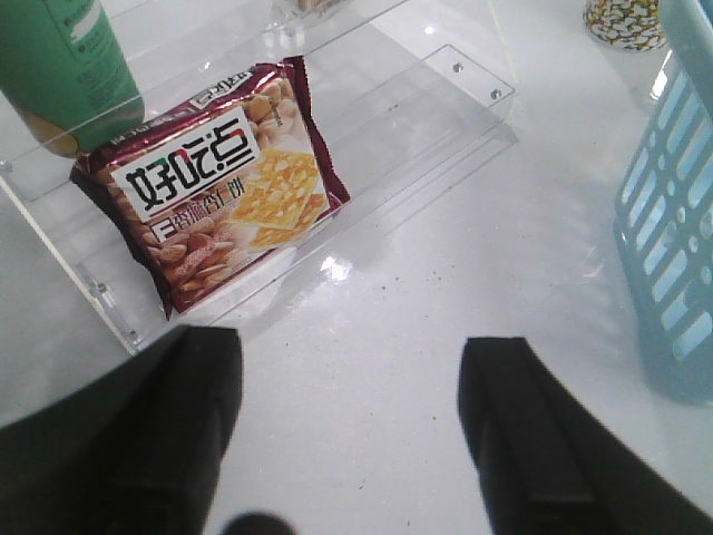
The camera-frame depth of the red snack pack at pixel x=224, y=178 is 32.3 cm.
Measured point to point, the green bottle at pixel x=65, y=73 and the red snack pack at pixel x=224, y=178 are 9.5 cm apart.
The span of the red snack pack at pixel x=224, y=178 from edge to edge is 13.7 cm.
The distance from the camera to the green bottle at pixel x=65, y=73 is 27.4 cm.
